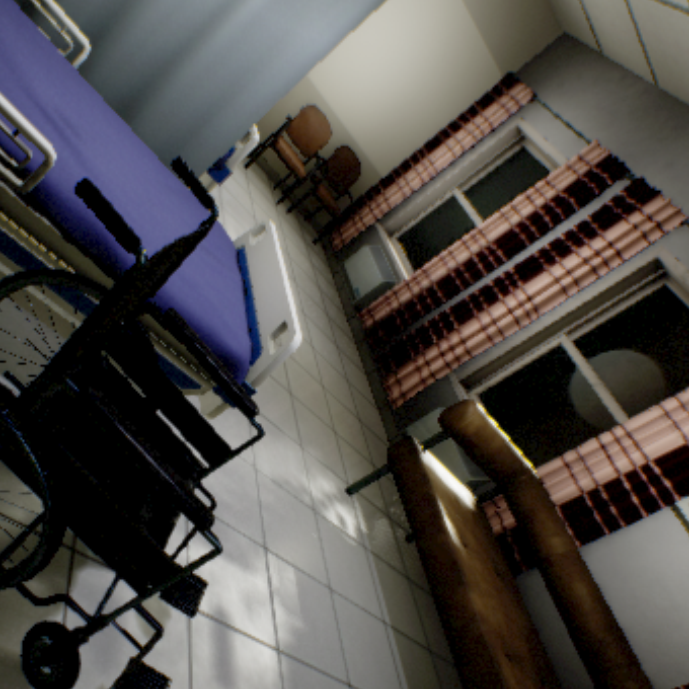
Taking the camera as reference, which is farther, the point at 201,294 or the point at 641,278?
the point at 641,278

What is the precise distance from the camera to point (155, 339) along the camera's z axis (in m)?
2.08

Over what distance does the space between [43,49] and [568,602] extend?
3.52 metres

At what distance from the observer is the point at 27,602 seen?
1570 millimetres

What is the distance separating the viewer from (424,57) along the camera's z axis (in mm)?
7692

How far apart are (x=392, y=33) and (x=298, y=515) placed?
5866mm

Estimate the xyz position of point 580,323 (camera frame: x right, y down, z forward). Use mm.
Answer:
(1774, -111, 5375)

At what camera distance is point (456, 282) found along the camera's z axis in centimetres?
609

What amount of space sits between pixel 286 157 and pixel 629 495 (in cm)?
478

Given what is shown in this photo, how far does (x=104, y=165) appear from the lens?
7.11 feet

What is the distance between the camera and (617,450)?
13.7 ft

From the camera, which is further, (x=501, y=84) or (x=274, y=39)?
(x=501, y=84)

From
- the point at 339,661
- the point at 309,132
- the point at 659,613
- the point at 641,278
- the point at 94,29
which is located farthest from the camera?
the point at 309,132

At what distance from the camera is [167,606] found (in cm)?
202

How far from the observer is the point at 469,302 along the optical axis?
5886 mm

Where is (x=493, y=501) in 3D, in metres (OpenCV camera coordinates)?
(0.99, 1.09, 4.48)

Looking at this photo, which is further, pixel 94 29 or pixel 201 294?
pixel 94 29

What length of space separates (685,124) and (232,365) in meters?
5.10

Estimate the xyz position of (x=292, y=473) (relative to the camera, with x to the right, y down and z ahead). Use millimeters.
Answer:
(-296, 728, 3540)

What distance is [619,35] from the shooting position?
6.47 metres

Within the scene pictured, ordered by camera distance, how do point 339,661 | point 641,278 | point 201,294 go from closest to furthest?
point 201,294 < point 339,661 < point 641,278

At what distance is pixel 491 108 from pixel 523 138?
1.63ft

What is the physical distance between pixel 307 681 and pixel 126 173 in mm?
2046
